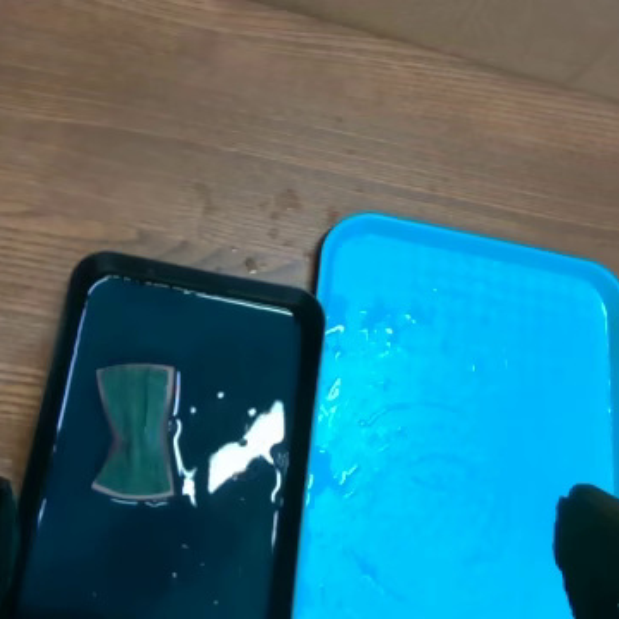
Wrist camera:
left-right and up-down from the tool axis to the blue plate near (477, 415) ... right: 15.8 centimeters, down: 21.4 centimeters
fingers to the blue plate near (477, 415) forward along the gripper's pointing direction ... 31.3 centimeters
